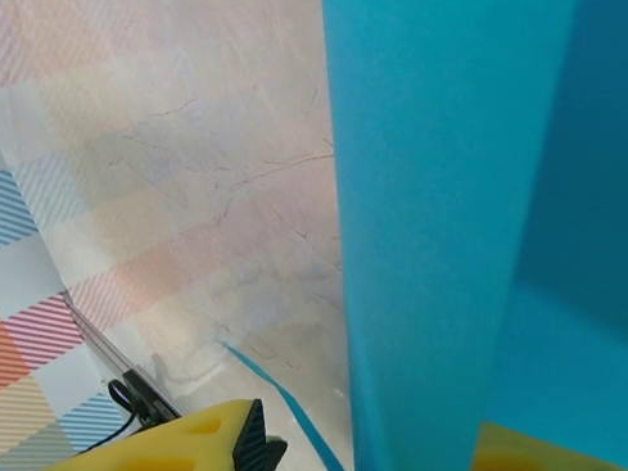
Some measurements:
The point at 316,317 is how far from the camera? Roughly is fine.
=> It's roughly 18 cm from the lens.
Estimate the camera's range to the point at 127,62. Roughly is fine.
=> About 20 cm.
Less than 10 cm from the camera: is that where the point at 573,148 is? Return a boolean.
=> True
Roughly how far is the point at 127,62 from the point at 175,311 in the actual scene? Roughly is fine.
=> About 15 cm.
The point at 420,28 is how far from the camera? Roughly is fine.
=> I'd estimate 8 cm.
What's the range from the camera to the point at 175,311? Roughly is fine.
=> About 31 cm from the camera.
